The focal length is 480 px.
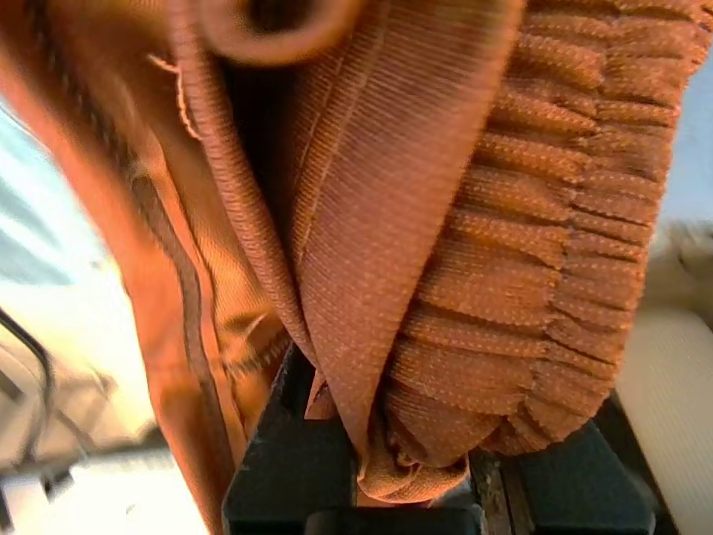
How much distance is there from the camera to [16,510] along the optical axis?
0.565 meters

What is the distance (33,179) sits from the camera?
35.1cm

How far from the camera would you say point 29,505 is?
1.846ft

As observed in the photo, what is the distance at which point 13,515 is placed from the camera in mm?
564

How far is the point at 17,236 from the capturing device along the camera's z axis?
0.394m

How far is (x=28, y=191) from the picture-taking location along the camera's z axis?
358 mm
